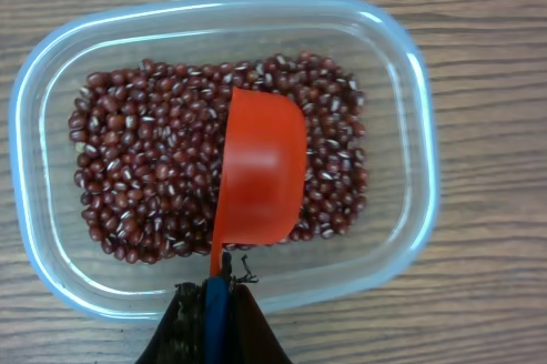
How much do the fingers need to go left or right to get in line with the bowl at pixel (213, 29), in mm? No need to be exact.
left: 7 mm
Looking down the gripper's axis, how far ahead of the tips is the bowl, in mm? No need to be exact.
146 mm
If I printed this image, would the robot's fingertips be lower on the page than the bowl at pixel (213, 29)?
yes
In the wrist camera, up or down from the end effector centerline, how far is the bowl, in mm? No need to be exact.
up: 59 mm
